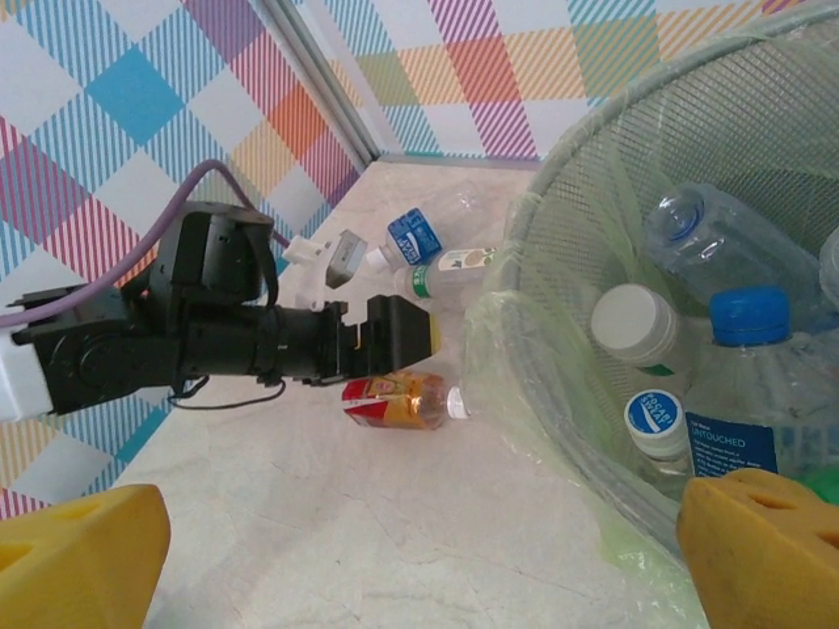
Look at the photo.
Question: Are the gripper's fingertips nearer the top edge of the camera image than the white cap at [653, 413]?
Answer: nope

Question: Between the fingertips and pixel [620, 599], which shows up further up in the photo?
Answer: the fingertips

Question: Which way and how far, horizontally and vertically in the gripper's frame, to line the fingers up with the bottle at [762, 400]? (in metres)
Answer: right 0.156 metres; down 0.064 metres

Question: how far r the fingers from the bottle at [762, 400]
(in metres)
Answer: 0.210 metres

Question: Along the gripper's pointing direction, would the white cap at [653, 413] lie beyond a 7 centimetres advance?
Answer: yep

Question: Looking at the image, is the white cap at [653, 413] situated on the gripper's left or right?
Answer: right

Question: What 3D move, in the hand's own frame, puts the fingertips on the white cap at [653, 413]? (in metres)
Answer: right 0.126 metres; down 0.095 metres; forward 0.156 metres

